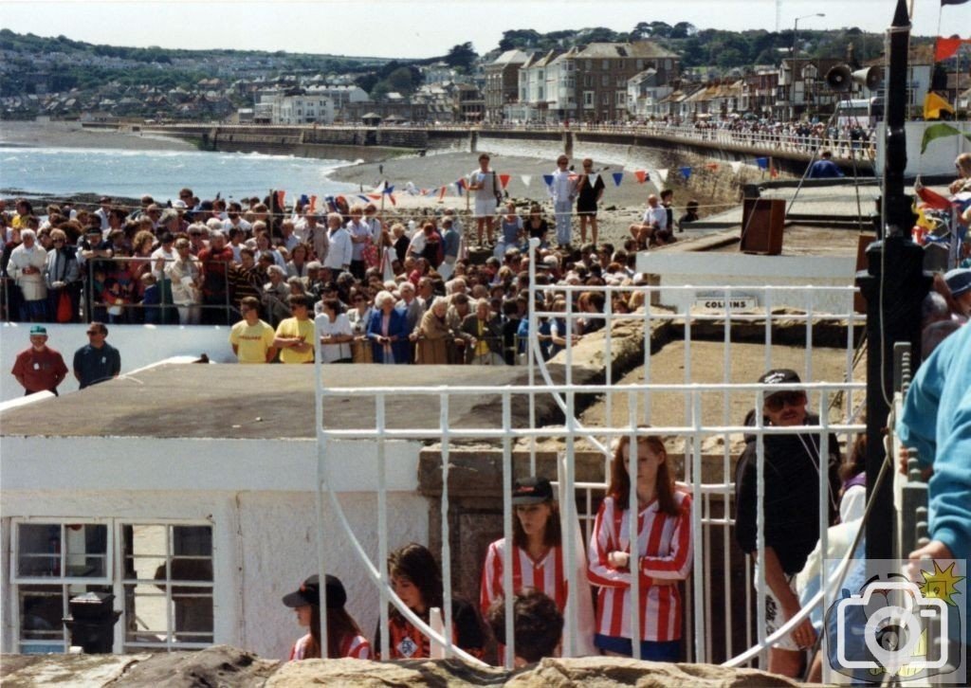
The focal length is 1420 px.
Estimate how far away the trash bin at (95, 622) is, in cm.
578.9
